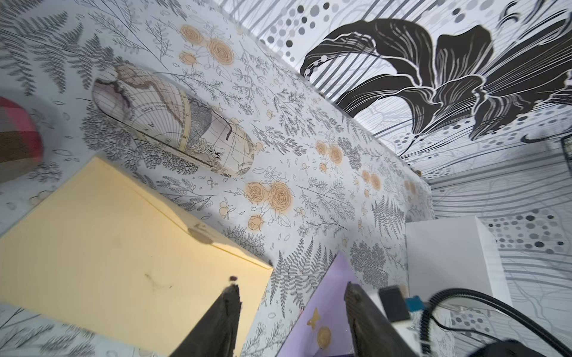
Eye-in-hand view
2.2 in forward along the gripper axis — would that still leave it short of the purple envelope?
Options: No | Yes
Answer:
Yes
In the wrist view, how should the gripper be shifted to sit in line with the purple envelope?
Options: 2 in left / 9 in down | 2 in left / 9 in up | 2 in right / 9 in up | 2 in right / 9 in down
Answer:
2 in right / 9 in down
